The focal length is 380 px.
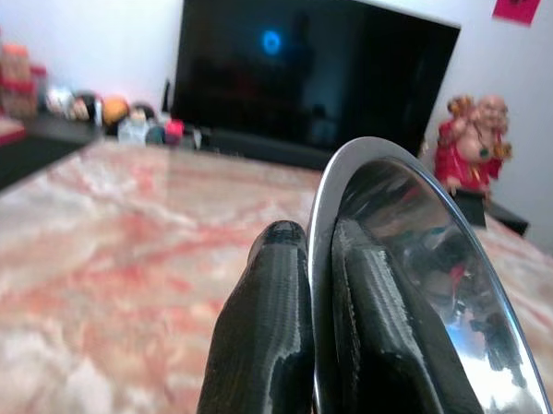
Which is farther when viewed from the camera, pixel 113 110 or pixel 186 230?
pixel 113 110

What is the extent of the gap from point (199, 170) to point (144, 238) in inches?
12.97

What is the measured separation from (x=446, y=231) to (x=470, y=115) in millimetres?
1499

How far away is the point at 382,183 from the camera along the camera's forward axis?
158mm

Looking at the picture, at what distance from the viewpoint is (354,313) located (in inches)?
2.51

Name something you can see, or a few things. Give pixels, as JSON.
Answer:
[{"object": "bowl", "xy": [421, 262]}]

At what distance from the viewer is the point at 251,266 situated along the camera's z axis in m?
0.074

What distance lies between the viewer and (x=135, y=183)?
0.595 metres

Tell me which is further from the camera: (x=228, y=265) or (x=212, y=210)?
(x=212, y=210)

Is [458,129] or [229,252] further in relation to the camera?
[458,129]

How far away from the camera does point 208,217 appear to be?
1.714 ft

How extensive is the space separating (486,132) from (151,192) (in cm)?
139.5

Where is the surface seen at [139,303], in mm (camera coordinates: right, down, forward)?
(-120, 85, 330)

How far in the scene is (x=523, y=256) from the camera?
2.050 feet

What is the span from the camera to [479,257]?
0.196 m

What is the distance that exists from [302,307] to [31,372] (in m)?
0.264

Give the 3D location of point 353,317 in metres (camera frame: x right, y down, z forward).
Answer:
(0.013, 0.019, 0.064)

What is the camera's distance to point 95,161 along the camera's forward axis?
0.658m
